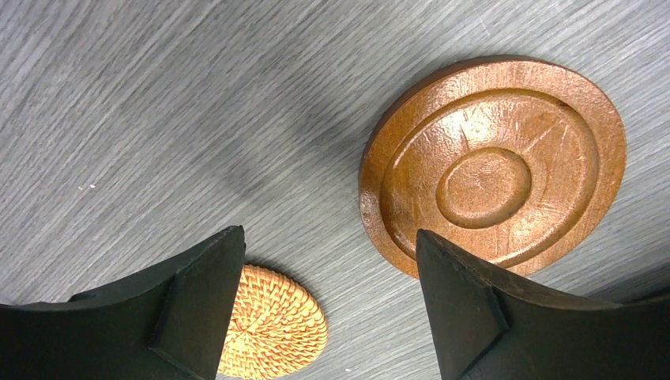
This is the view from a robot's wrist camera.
[request] Does the round woven coaster seen at 277,328 lie left or right of the jaws?
[reply] left
